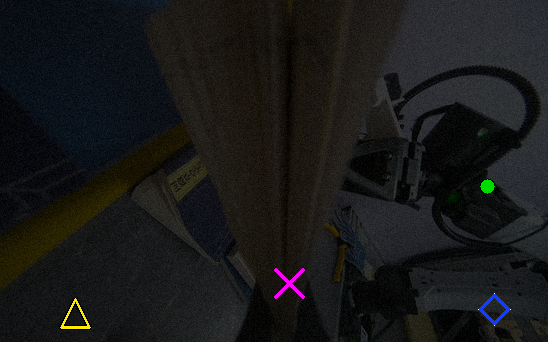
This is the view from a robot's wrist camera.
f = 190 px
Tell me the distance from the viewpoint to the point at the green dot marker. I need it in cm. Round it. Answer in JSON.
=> {"estimate_cm": 26}
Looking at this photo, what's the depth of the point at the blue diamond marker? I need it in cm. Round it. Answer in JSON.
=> {"estimate_cm": 34}
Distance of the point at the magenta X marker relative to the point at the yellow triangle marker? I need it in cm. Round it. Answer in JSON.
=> {"estimate_cm": 22}
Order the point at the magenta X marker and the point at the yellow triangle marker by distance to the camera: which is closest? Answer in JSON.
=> {"estimate": "point at the magenta X marker"}
